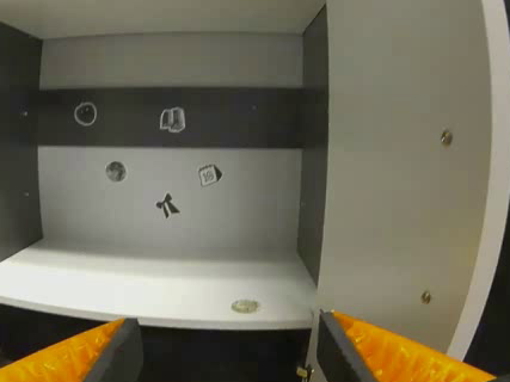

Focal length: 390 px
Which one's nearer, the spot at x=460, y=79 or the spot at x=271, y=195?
The spot at x=460, y=79.
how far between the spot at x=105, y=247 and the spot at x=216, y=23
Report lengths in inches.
Around 19.6 in.
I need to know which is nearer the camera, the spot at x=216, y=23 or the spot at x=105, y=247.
The spot at x=216, y=23.
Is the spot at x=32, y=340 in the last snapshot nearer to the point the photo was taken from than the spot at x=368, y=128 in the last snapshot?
No.
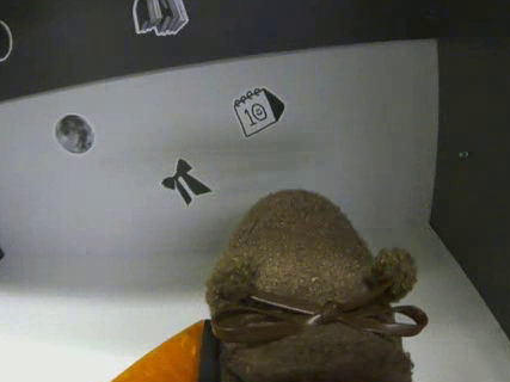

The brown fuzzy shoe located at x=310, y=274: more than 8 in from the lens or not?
No.
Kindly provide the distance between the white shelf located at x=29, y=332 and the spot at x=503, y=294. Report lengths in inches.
Around 15.3 in.
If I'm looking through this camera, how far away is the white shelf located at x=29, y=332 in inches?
Around 11.1 in.
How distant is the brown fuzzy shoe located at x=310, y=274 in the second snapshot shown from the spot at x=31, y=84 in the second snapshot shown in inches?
Around 12.6 in.
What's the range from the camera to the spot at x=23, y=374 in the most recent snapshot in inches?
Around 9.3 in.
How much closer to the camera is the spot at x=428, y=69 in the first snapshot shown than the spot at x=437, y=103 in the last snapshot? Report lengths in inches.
4.9 in.
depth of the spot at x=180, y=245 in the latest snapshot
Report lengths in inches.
Around 15.5 in.
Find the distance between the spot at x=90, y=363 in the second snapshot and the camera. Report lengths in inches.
Around 10.0 in.
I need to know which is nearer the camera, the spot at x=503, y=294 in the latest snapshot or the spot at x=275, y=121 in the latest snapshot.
The spot at x=503, y=294 in the latest snapshot.
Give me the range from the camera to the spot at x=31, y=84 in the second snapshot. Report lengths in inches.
Around 12.0 in.
